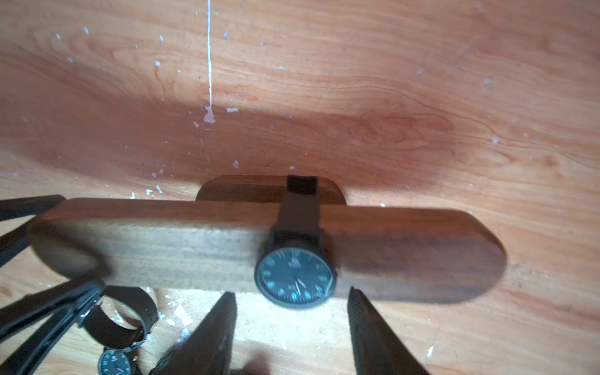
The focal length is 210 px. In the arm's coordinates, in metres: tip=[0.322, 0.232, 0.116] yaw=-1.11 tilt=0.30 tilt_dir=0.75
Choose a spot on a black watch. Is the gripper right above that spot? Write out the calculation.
Black watch: pixel (295, 277)
Going straight down, the gripper lands at: (296, 288)
Error right in the image ≈ -0.001 m
Error up in the image ≈ 0.007 m
Image right, in the arm's axes = (cos(yaw), sin(yaw)) = (cos(-1.11), sin(-1.11)) = (0.445, -0.896)
Image up, in the arm's axes = (-sin(yaw), cos(yaw)) = (0.896, 0.445)
Move = error right × image right + error up × image up = -0.001 × (0.445, -0.896) + 0.007 × (0.896, 0.445) = (0.006, 0.004) m
New position = tip + move = (0.322, 0.232) + (0.006, 0.004) = (0.328, 0.236) m
Distance to move = √(0.006² + 0.004²) = 0.007 m
Lined up (within 0.02 m)? 0.007 < 0.02, so yes
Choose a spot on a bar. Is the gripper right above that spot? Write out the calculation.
Bar: pixel (162, 247)
Going straight down, the gripper lands at: (296, 288)
Error right in the image ≈ -0.073 m
Error up in the image ≈ 0.015 m
Image right, in the arm's axes = (cos(yaw), sin(yaw)) = (cos(-1.11), sin(-1.11)) = (0.445, -0.896)
Image up, in the arm's axes = (-sin(yaw), cos(yaw)) = (0.896, 0.445)
Move = error right × image right + error up × image up = -0.073 × (0.445, -0.896) + 0.015 × (0.896, 0.445) = (-0.019, 0.072) m
New position = tip + move = (0.322, 0.232) + (-0.019, 0.072) = (0.303, 0.304) m
Distance to move = √((-0.019)² + 0.072²) = 0.074 m
Lined up (within 0.02 m)? 0.074 ≥ 0.02, so no
